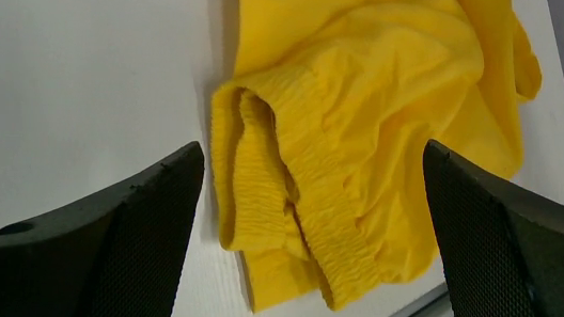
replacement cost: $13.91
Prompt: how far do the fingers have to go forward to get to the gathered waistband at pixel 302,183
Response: 72 mm

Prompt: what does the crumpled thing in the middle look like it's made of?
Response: it looks like it's made of soft fabric.

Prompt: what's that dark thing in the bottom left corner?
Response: it's a black, textured gripper finger.

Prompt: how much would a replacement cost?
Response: $13.91

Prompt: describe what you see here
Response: a rumpled yellow garment lies on a pale surface, with two black gripper fingers on either side of it.

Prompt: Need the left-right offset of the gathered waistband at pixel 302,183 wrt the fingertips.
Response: Left by 6 mm

